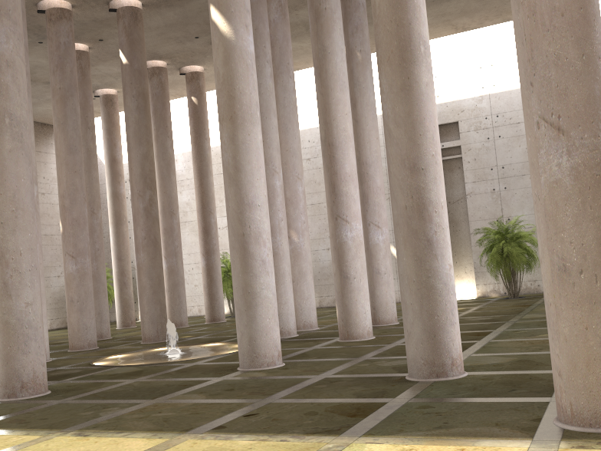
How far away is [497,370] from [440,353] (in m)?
1.03

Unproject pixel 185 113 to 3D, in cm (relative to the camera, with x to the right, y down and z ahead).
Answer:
(-580, -564, 3424)

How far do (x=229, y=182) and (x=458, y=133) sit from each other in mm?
18129

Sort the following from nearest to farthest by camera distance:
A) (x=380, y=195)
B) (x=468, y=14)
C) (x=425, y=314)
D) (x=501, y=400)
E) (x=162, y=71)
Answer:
(x=501, y=400) → (x=425, y=314) → (x=380, y=195) → (x=468, y=14) → (x=162, y=71)

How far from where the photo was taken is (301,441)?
22.0 ft

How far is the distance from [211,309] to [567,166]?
72.9 feet

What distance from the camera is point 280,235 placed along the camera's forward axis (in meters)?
18.2

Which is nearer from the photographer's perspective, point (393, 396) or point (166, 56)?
point (393, 396)

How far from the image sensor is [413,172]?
9.66m

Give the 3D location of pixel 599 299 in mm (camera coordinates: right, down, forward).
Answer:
(2693, 668, 6124)

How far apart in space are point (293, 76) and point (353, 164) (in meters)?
5.51

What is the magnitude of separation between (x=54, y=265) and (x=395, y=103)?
93.3 feet

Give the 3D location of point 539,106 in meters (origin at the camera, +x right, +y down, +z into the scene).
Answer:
(2.25, -1.13, 6.43)

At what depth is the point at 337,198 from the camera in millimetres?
15823

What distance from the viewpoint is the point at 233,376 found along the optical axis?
11.6 metres

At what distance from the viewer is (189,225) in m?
34.0

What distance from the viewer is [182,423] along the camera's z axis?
26.7 feet

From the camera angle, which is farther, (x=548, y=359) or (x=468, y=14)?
(x=468, y=14)

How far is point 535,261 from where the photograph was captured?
25.0 m

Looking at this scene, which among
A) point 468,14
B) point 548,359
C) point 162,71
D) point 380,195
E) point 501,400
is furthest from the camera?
point 162,71

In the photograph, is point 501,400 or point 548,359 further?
point 548,359

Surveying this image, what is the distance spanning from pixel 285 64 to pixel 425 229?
11859 mm

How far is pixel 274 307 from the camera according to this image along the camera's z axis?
1249 cm
